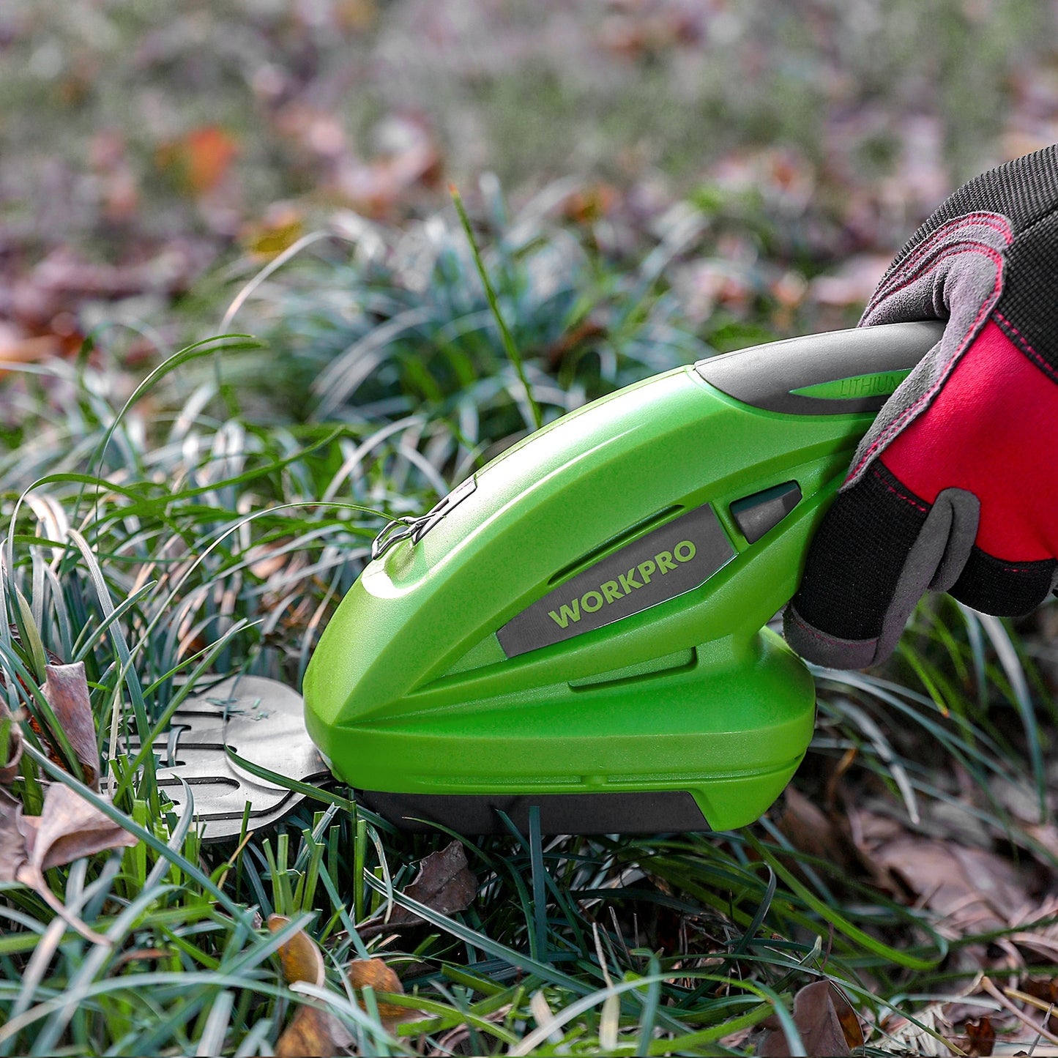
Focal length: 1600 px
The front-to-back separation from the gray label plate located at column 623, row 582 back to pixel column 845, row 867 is 13.4 centimeters.
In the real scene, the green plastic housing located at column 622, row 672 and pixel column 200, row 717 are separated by 13.5 centimeters, point to point.
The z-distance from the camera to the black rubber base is 45.1 centimeters.
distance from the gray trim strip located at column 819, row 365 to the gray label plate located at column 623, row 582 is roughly 7.8 centimeters
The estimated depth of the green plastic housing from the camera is 44.3 centimeters.
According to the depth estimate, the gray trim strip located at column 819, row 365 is 42.9 centimeters from the camera.
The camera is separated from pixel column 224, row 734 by 47.8 centimeters.
